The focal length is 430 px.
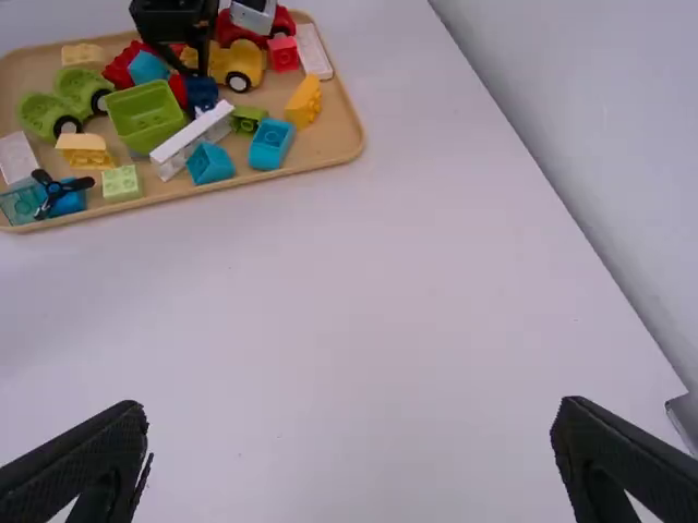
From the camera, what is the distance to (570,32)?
0.420 m

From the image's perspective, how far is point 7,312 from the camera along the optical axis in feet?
1.198

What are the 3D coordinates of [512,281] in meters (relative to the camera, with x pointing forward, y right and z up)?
(0.404, 0.153, -0.014)

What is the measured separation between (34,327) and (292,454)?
24.6cm

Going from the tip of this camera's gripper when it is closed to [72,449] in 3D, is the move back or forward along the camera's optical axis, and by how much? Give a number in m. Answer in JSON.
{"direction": "back", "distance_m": 0.024}

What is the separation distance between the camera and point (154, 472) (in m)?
0.314

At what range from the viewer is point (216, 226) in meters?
0.416

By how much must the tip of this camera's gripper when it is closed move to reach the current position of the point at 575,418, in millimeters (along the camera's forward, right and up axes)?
(-8, 45, 4)

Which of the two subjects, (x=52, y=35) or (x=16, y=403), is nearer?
(x=16, y=403)

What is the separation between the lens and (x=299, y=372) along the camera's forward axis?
0.354 m

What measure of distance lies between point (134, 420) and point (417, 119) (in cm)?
47.2

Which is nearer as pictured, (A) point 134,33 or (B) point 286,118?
(B) point 286,118

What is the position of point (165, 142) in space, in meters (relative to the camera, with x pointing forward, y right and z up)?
(0.428, -0.186, 0.125)

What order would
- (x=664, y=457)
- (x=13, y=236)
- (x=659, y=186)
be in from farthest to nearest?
(x=13, y=236), (x=659, y=186), (x=664, y=457)

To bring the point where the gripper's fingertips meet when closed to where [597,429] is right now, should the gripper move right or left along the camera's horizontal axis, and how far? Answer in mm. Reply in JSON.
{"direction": "right", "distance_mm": 45}

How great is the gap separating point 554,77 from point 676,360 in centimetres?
30.6

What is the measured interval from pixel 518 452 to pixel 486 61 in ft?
1.554

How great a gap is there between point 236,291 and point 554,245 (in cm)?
31.3

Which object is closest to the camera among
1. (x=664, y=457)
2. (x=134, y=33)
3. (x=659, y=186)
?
(x=664, y=457)

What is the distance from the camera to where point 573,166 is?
18.06 inches

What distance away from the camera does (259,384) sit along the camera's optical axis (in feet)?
1.141

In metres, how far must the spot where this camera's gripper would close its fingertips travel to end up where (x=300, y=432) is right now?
0.258

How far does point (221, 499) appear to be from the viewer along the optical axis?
0.308 m

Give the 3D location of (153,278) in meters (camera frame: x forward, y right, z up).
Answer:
(0.387, -0.179, -0.011)

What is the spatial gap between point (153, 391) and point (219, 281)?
0.107m

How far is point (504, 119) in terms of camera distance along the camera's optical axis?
507 millimetres

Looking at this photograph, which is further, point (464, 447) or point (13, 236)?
point (13, 236)
